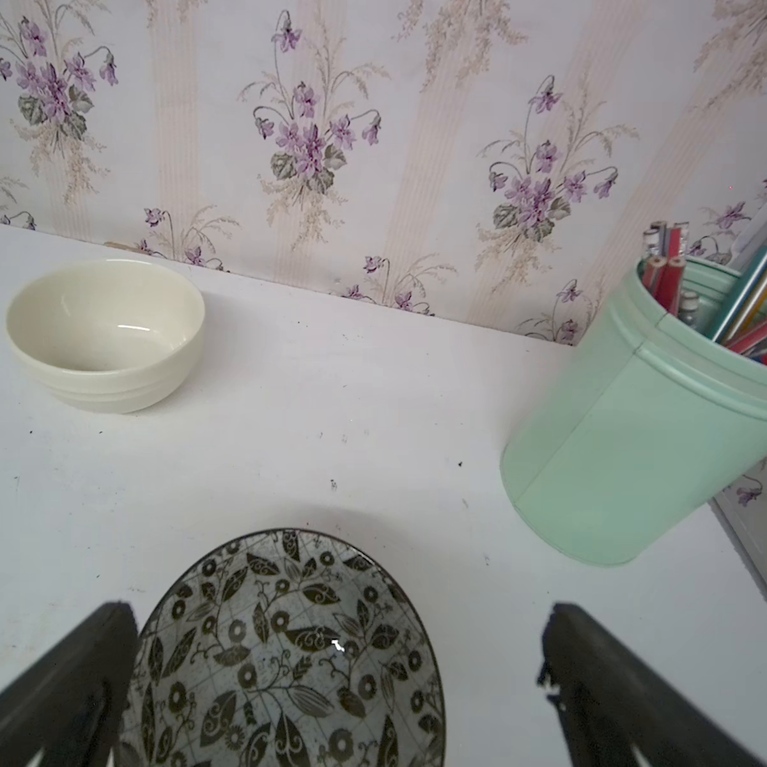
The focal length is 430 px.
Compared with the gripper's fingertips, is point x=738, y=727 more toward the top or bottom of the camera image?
bottom

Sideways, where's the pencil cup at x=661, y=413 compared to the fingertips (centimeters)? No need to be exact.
right 16 cm

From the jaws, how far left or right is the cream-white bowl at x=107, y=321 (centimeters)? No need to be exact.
left 17 cm

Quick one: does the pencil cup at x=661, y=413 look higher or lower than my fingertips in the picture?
higher

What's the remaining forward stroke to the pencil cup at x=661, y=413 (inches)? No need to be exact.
5 in

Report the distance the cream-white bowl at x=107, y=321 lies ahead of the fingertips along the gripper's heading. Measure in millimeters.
247 mm

